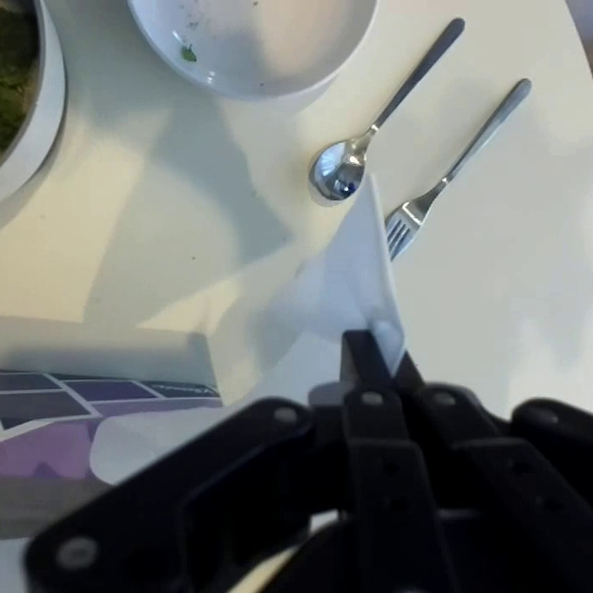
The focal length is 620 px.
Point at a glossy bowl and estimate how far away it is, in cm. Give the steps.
Position in the image: (261, 49)
Edge pixels: (155, 49), (356, 49)
Apparent span = 356 − 155 = 201 px
True span ≈ 14.3 cm
Distance = focal length × true span ÷ apparent span = 620 × 14.3 ÷ 201 = 44.1 cm
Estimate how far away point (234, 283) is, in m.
0.49
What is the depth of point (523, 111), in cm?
51.4
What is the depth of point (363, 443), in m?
0.10
